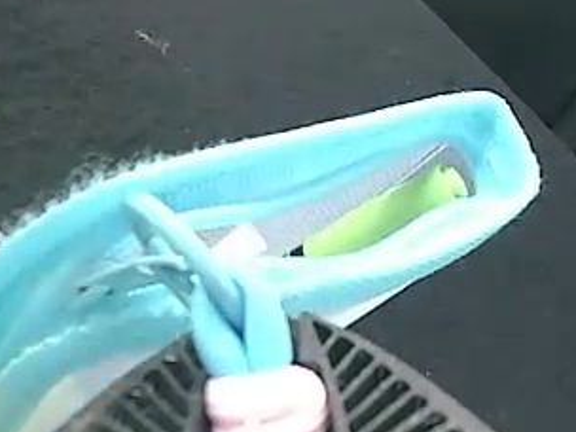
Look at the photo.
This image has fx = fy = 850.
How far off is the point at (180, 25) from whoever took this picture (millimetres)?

The point at (180, 25) sits about 452 millimetres away.

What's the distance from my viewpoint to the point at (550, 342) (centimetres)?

I'd estimate 40.2 centimetres.

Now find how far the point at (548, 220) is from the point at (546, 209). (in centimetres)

Approximately 0.7 centimetres.

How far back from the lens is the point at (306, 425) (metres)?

0.108 metres from the camera.

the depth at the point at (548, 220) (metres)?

I'd say 0.444 metres.

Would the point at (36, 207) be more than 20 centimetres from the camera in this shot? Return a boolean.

true

